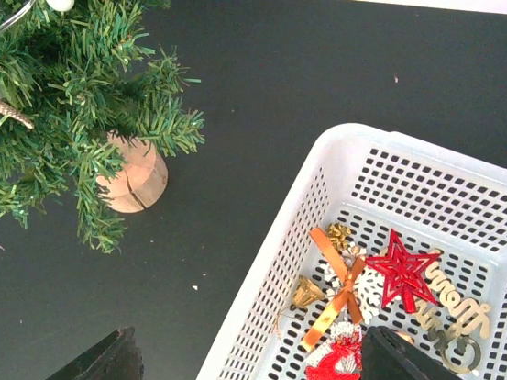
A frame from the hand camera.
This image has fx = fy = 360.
(1) Turned upside down, would this picture show the red star on the gripper's left?
Solution: Yes
(2) If only the gold ornament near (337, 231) can be moved, which way, left or right, should it go in the camera image to line up with the gripper?
Solution: Left
